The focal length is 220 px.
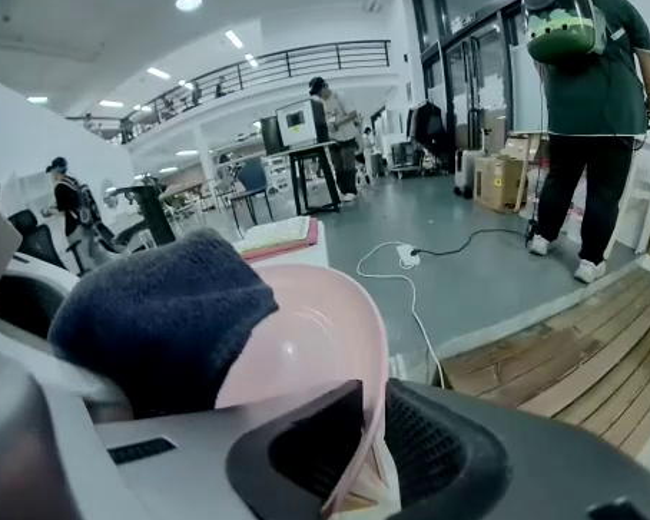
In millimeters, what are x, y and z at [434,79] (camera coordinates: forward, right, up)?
(3609, 2154, 4035)

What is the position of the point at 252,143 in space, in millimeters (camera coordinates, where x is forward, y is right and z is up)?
(5414, -1965, 3007)

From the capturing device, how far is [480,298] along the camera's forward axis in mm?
769

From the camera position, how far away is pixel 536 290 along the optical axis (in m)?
0.698

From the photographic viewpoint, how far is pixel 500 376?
1.751 ft

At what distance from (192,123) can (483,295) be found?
712.1 cm

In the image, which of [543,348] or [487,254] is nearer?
[543,348]

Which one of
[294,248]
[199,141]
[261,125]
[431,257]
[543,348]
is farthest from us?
[199,141]

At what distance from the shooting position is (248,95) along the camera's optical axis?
472.1 centimetres

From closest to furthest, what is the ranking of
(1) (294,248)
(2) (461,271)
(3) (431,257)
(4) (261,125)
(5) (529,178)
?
(1) (294,248), (2) (461,271), (3) (431,257), (5) (529,178), (4) (261,125)

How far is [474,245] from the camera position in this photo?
1170mm

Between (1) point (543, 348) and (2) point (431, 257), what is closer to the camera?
(1) point (543, 348)

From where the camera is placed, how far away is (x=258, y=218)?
315.2cm

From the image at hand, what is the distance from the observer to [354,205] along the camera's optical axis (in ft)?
8.639

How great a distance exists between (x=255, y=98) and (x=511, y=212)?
231.90 inches

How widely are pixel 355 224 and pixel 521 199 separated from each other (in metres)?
1.605

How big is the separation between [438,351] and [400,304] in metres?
0.277

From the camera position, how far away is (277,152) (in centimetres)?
244.7

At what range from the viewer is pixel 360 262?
1.294m

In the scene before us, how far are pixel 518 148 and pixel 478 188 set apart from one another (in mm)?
585

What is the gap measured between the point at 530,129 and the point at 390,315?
3.066 metres

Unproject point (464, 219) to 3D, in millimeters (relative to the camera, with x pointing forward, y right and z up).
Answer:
(1563, 1149, 358)

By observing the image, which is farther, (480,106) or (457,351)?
(480,106)
